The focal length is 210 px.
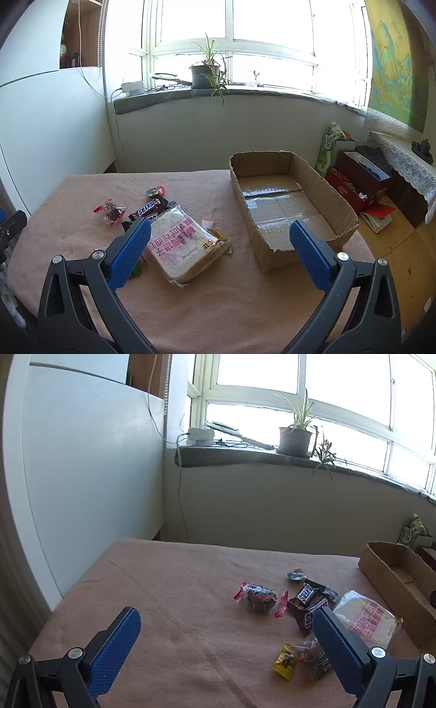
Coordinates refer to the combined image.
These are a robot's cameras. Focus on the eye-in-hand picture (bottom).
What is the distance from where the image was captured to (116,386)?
14.61 inches

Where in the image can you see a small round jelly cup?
(295, 575)

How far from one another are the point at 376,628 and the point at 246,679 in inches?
7.33

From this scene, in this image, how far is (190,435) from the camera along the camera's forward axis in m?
0.764

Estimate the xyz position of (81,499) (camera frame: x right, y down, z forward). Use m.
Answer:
(-0.265, -0.067, 0.343)

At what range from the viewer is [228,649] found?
23.0 cm

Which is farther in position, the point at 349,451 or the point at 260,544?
the point at 349,451

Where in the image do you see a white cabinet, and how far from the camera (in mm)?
(87, 468), 348 mm

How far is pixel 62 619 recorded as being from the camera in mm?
238

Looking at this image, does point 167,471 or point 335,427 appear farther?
point 335,427

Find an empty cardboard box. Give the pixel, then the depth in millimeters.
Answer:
(402,584), 247 millimeters

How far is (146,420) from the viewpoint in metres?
0.571

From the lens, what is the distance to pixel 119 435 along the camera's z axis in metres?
0.442

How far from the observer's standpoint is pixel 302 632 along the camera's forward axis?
0.253 metres

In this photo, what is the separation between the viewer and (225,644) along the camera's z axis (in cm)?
23.8

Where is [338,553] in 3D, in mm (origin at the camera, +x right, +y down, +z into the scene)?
(569, 100, 879)

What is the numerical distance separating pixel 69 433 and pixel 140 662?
0.377 m

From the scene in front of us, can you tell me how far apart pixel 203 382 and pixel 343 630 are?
5.294ft

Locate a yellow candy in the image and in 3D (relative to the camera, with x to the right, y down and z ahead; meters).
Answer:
(285, 661), at (0.079, 0.153, 0.205)

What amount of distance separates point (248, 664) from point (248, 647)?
2.6cm

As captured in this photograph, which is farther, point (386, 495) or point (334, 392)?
point (334, 392)

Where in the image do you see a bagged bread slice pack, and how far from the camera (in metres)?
(370, 622), 0.212 metres

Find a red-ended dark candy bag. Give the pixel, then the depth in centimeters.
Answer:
[258, 598], 28.8 centimeters
